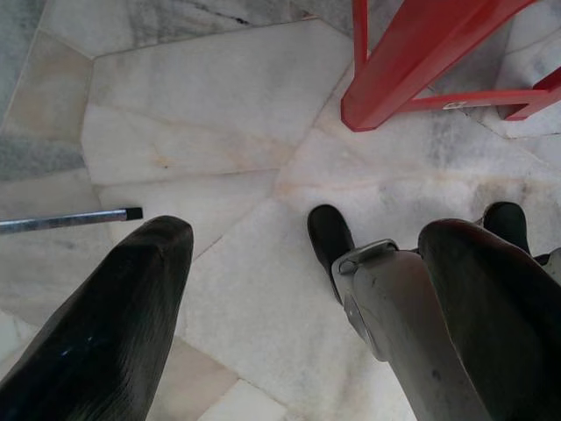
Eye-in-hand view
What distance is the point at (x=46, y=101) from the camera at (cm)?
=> ~64.6 cm
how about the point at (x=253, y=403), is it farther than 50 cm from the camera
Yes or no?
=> yes
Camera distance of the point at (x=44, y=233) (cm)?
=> ~65.3 cm
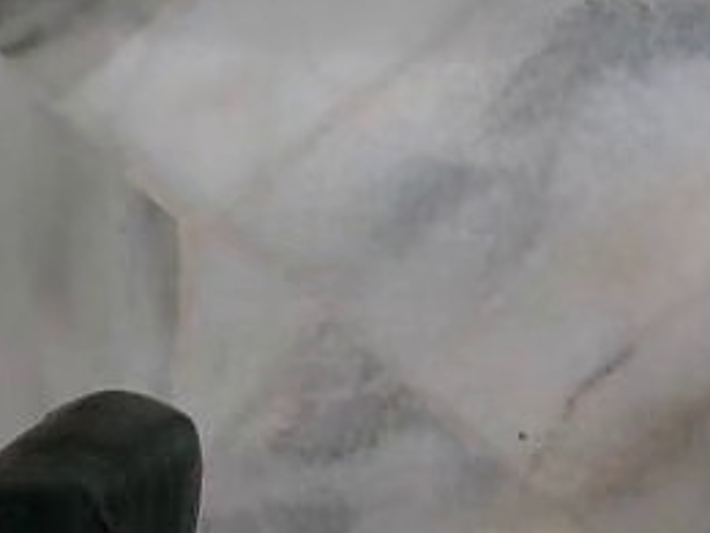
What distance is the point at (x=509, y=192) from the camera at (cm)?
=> ~65.1 cm
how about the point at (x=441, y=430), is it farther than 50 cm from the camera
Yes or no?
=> yes
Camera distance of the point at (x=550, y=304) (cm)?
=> ~64.1 cm
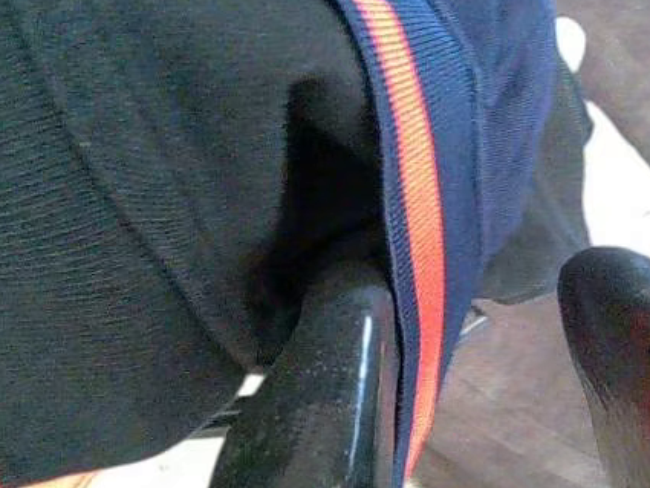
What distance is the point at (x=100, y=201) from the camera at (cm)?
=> ~8.0 cm
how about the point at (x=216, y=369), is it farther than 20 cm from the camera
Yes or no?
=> no
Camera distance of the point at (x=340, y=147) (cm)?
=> ~9.0 cm
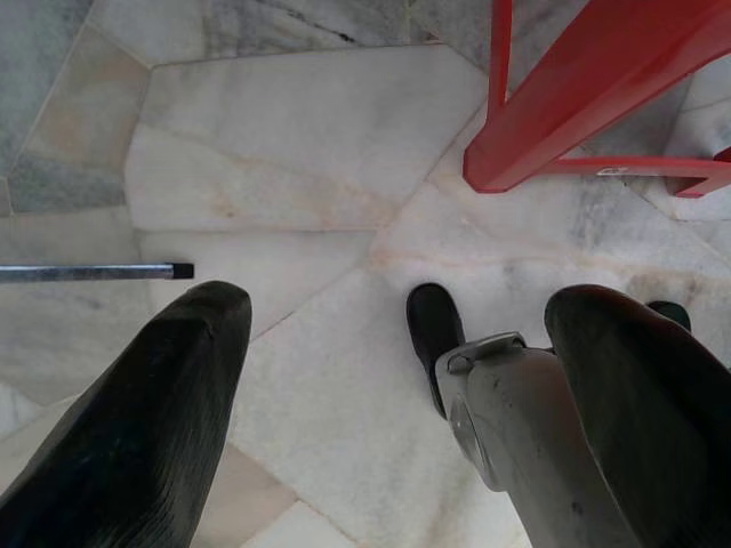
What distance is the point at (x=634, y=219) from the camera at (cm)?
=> ~63.3 cm
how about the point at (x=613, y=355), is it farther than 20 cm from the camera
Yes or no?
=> no
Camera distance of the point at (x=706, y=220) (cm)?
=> ~62.9 cm
